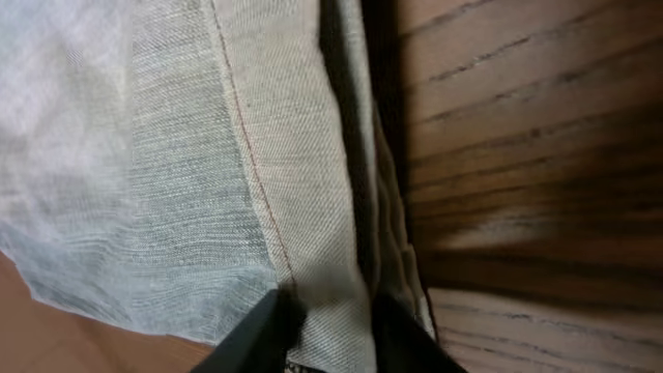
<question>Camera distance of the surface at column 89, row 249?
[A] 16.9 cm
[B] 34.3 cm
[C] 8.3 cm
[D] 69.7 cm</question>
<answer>A</answer>
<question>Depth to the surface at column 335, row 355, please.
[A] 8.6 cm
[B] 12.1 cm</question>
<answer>A</answer>
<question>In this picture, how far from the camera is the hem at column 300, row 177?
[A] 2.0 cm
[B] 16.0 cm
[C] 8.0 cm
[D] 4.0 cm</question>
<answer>C</answer>
